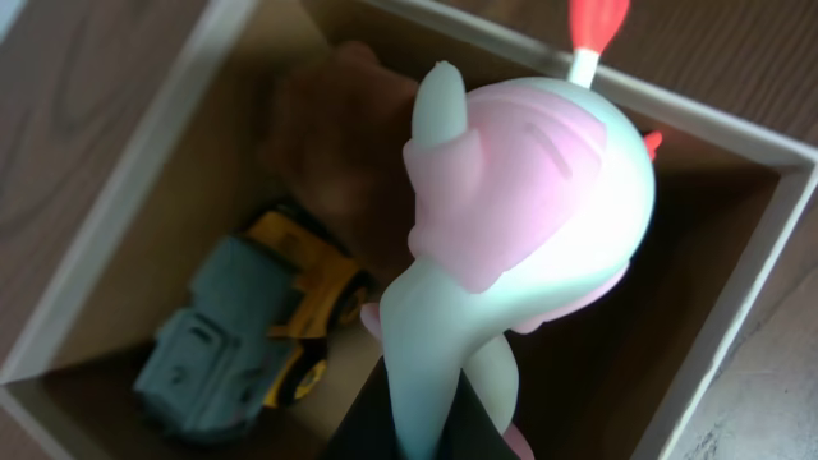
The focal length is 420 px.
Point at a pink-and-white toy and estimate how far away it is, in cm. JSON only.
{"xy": [527, 153], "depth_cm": 7.8}
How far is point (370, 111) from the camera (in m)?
0.142
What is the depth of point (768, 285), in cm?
18.5
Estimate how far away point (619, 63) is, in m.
0.213
